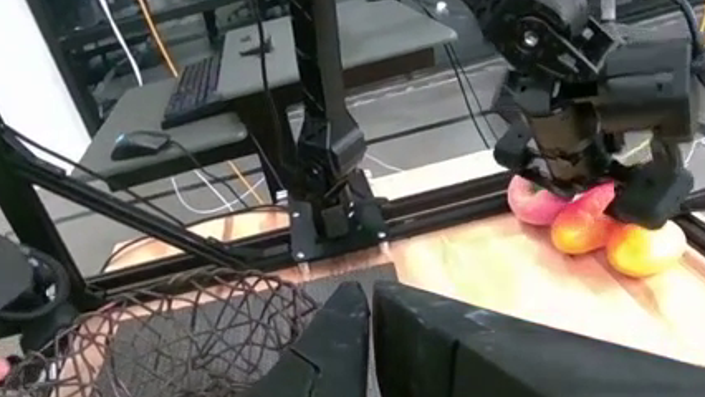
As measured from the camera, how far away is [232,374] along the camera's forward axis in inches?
21.48

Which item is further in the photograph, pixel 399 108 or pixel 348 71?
pixel 399 108

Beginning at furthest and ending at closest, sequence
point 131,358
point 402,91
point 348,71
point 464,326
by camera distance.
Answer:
point 402,91 → point 348,71 → point 131,358 → point 464,326

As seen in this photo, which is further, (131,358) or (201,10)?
(201,10)

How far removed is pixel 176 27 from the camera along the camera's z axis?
3.43 meters

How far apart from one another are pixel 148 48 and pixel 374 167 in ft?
5.97

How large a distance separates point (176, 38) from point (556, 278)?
3387mm

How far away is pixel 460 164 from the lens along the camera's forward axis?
2.765 ft

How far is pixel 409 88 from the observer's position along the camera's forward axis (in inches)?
150.09

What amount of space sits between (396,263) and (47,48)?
3.67 metres

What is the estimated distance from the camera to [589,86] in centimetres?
47.3

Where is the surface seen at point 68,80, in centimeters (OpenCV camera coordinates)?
(-193.7, -80.7, 353.4)

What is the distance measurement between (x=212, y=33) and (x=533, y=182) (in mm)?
3243

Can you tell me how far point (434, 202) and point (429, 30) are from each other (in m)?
0.47

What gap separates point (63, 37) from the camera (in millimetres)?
3433

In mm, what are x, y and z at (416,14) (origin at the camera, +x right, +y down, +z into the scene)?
(138, -408, 1203)

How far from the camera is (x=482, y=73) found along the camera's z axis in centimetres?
368.5

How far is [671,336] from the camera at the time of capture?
49.2 centimetres

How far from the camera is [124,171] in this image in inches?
39.66

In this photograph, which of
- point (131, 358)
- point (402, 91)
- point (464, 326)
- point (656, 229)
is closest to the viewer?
point (464, 326)

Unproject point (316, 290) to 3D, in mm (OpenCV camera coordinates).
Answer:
(-44, 112, 648)

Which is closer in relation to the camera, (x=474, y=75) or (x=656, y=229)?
(x=656, y=229)

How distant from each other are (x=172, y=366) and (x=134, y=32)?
3392mm
